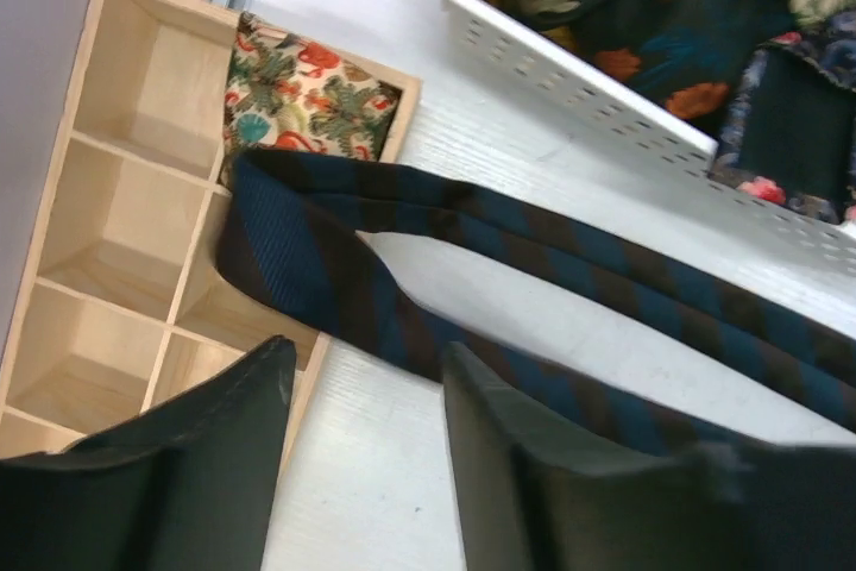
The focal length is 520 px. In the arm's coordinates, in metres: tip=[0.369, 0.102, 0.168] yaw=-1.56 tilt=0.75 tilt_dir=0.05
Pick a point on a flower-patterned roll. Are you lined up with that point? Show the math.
Flower-patterned roll: at (310, 100)
Spot straight below the gripper: (384, 290)
Error right in the image ≈ -0.028 m
Error up in the image ≈ 0.086 m
Image right, in the arm's axes = (cos(yaw), sin(yaw)) = (cos(-1.56), sin(-1.56)) = (0.011, -1.000)
Image up, in the arm's axes = (-sin(yaw), cos(yaw)) = (1.000, 0.011)
Move = error right × image right + error up × image up = -0.028 × (0.011, -1.000) + 0.086 × (1.000, 0.011) = (0.086, 0.029) m
New position = tip + move = (0.369, 0.102) + (0.086, 0.029) = (0.455, 0.131) m
Distance to move = √(0.086² + 0.029²) = 0.091 m
Lined up (within 0.02 m)? 0.091 ≥ 0.02, so no
